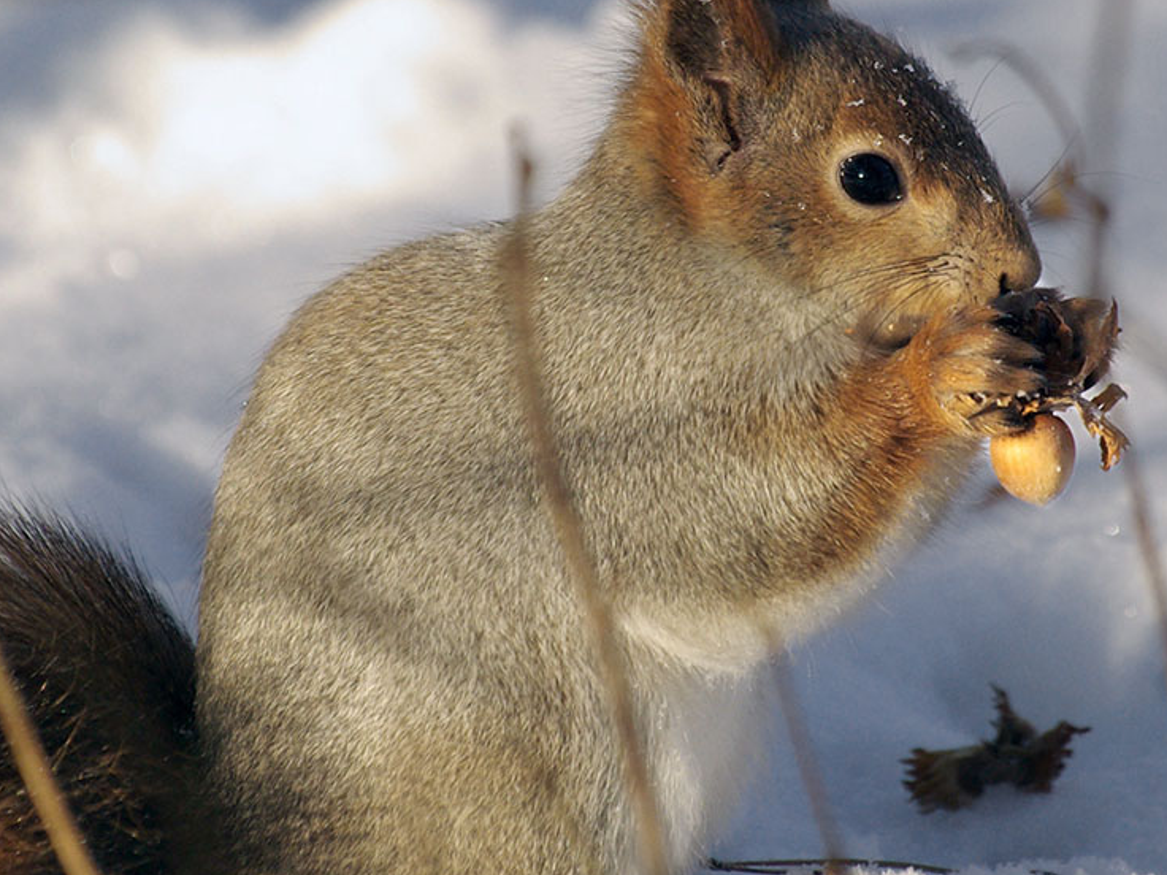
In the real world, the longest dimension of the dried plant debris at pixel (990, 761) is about 3.5 cm.
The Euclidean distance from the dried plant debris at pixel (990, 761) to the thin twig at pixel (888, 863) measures 3.3 cm.
